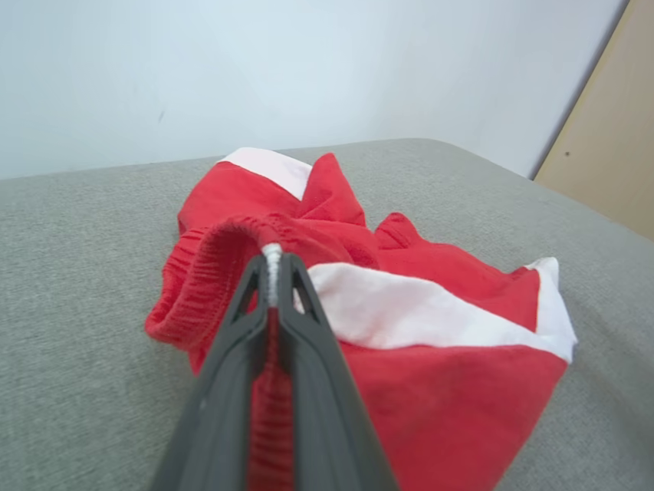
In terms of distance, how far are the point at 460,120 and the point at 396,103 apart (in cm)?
23.1

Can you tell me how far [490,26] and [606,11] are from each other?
400 mm

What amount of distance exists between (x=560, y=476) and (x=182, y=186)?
303 mm

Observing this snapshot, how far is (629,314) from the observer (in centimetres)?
32.1

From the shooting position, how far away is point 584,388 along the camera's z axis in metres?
0.24

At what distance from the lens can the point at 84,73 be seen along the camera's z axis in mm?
374

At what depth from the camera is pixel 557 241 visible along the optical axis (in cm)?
40.6

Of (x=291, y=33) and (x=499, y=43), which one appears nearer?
(x=291, y=33)

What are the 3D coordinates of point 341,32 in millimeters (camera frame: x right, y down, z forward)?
(22, -330, 574)

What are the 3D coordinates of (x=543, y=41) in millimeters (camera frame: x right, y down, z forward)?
(511, -485, 940)

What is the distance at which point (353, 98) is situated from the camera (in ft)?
2.15

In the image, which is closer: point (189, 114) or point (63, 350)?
point (63, 350)

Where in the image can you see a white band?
(407, 308)

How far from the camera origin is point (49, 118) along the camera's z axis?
372mm

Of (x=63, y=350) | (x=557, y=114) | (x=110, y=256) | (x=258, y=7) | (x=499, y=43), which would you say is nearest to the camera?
(x=63, y=350)

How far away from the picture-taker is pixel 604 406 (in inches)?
9.15

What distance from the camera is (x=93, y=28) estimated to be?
358 mm

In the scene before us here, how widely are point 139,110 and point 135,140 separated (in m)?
0.04
